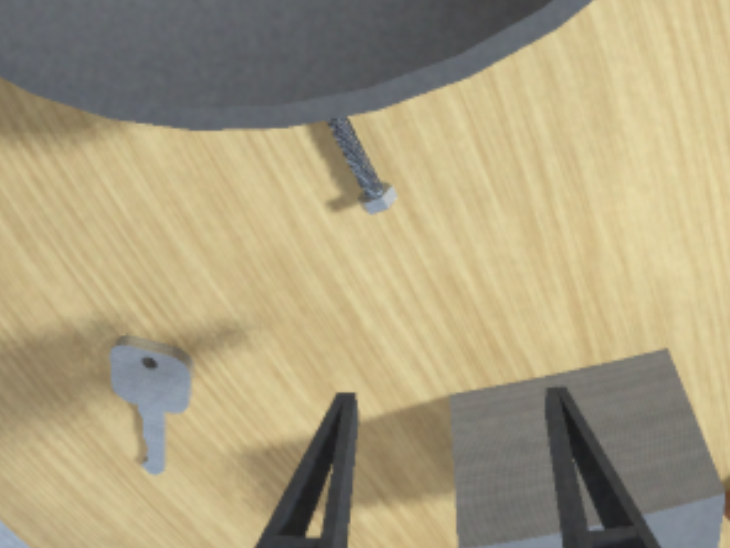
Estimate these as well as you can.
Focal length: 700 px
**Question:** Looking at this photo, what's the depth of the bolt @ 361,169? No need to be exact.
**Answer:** Approximately 13 centimeters.

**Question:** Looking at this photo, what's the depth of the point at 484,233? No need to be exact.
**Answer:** Approximately 14 centimeters.

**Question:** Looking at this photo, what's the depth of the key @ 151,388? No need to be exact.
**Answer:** Approximately 16 centimeters.

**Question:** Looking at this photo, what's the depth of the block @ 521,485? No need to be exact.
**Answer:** Approximately 14 centimeters.

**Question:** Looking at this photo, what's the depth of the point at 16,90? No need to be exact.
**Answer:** Approximately 13 centimeters.

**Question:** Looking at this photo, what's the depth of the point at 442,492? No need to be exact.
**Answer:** Approximately 19 centimeters.

